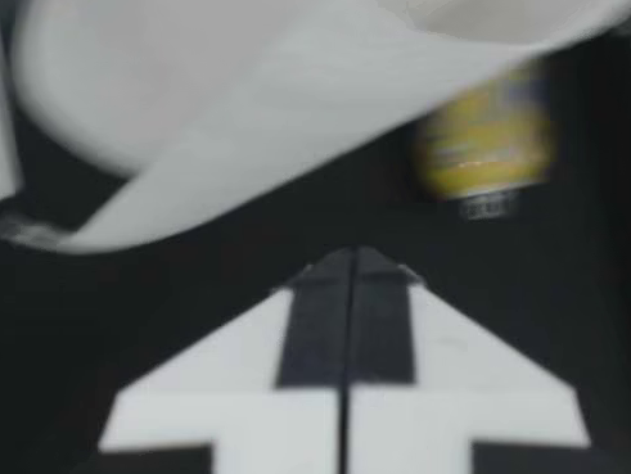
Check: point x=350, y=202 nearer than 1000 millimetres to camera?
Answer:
Yes
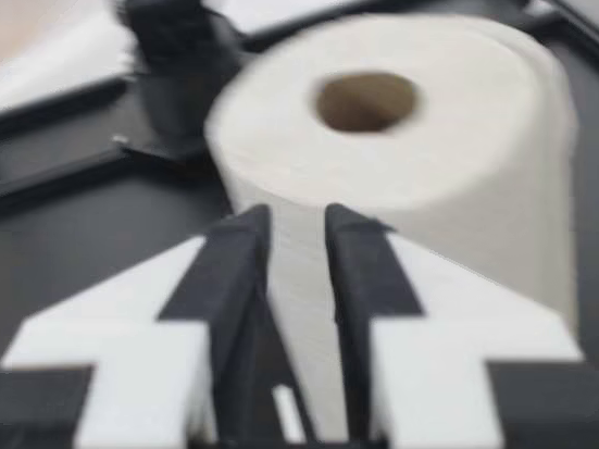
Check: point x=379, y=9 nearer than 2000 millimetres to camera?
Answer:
Yes
